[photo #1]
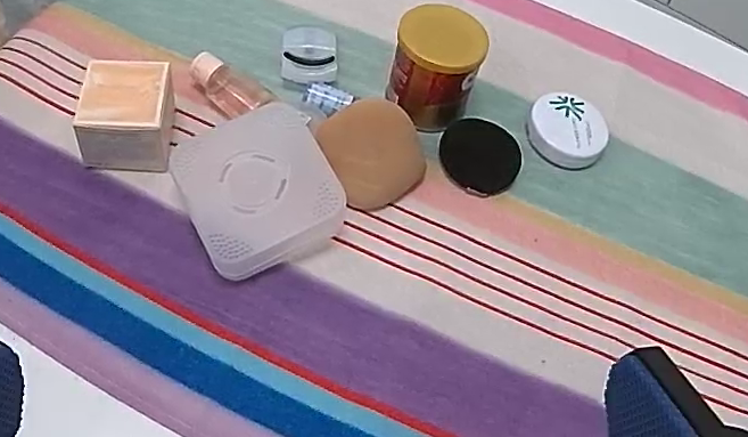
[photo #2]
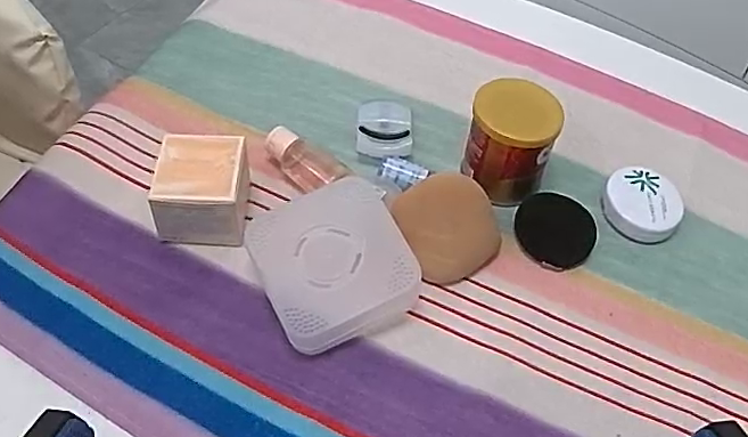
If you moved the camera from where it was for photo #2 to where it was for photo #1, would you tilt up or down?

down

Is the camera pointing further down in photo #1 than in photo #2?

yes

